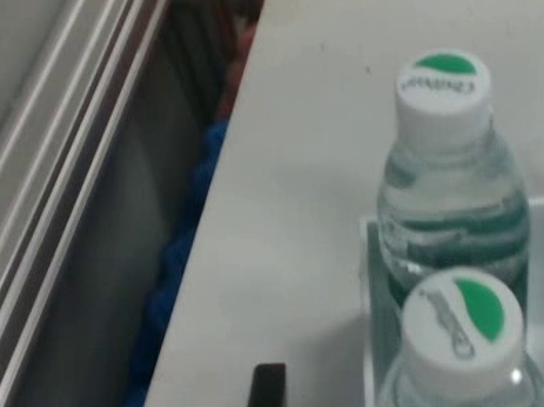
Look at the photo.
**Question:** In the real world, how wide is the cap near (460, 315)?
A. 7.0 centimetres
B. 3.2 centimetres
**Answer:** B

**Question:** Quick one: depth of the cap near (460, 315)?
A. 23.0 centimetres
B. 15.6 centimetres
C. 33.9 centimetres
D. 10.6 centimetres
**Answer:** A

